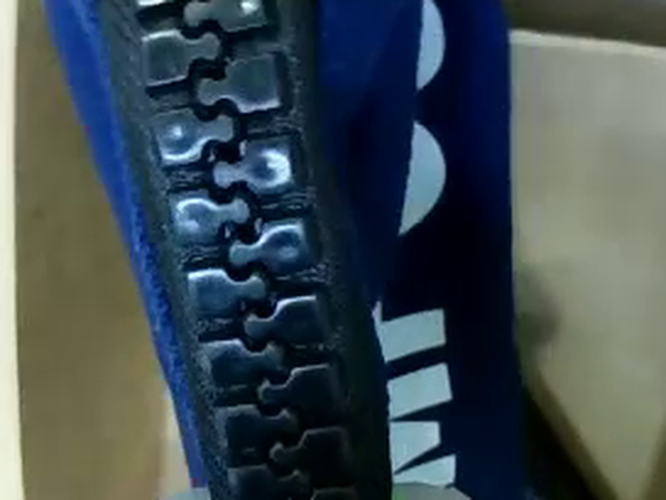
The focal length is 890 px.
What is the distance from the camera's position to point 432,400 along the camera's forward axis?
5.63 inches

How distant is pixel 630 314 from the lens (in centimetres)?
24.4

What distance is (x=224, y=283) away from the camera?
3.34 inches

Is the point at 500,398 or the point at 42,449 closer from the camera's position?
the point at 500,398

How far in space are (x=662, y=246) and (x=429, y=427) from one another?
0.398 feet

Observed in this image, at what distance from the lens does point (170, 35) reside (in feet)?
0.264

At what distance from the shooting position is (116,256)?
9.30 inches

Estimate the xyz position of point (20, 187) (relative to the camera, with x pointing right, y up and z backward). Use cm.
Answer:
(-6.9, 1.4, -18.9)

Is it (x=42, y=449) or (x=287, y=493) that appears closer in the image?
(x=287, y=493)

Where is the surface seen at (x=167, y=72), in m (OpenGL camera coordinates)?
(-0.015, 0.017, -0.081)

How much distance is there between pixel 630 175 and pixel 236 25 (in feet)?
0.578

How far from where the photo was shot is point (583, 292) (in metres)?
0.245

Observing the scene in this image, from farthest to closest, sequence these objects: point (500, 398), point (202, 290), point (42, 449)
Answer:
point (42, 449), point (500, 398), point (202, 290)

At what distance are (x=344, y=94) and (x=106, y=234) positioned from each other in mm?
156

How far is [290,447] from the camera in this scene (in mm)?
90

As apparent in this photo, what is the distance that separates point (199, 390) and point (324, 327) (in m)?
0.015

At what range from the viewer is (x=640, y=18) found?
218mm

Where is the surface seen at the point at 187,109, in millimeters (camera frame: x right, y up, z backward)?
(-13, 13, -81)

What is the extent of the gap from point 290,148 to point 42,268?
0.140m

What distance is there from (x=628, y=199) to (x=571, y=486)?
0.296ft

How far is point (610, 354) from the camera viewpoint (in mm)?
249

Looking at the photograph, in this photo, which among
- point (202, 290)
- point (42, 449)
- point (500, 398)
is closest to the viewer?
point (202, 290)
